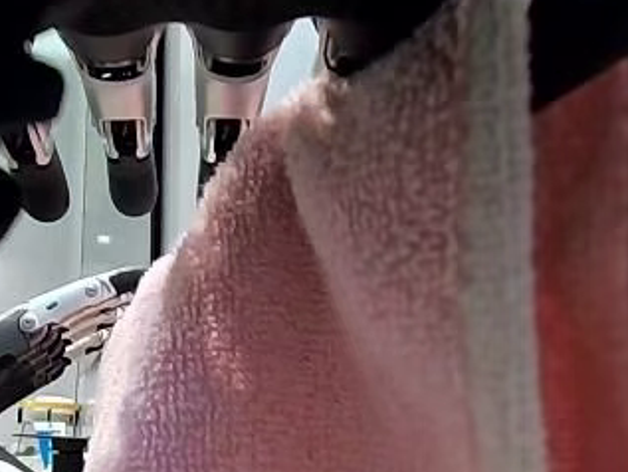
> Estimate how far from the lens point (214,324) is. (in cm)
9.1 centimetres
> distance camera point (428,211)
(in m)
0.087 metres
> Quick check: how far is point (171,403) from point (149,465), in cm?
0.9 centimetres
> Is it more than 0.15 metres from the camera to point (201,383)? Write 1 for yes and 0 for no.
0
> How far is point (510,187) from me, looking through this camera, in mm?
83 millimetres
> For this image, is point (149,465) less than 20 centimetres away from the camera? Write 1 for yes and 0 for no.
1
